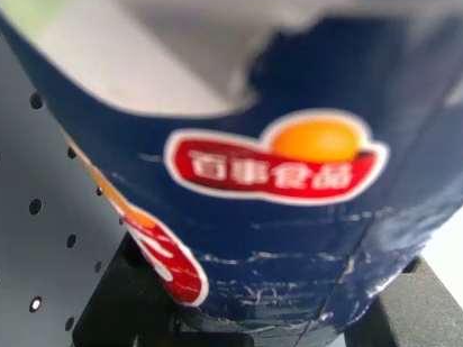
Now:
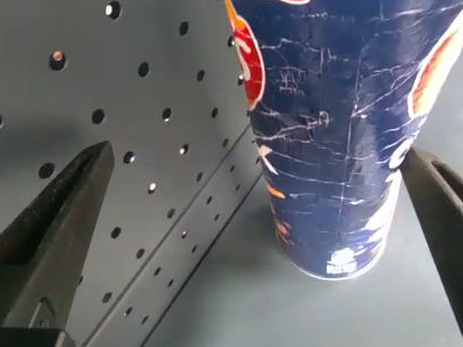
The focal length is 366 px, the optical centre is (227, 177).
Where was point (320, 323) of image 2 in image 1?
out of view
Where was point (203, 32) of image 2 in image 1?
[22, 148]
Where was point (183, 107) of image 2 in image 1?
[15, 251]
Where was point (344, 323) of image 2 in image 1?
out of view
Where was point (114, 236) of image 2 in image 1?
out of view
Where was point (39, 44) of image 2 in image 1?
out of view
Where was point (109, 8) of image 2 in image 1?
out of view
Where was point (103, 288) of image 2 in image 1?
out of view
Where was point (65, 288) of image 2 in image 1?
out of view
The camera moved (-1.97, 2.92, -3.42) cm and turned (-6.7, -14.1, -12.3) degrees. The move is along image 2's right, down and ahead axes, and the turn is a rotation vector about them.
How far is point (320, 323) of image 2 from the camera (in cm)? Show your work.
In image 1: out of view, so can't triangulate
Depth by eye ~ 20.8 cm
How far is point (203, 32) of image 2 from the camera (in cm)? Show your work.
In image 1: (22, 148)
Lens distortion: small
Without the rotation = (22, 148) rotated by (6.7, 14.1, 12.3) degrees = (138, 78)
Disparity in x = 138 - 203 = -65 px
Pixels from centre = 138 - 227 = -89 px
Depth = (focal length * move right - pixels from centre * move ahead) / disparity = (366 * (-1.97) - (-89) * (-3.42)) / (-65) = (-721.02 - 304.38) / (-65) = -1025.4 / (-65) = 15.8 cm
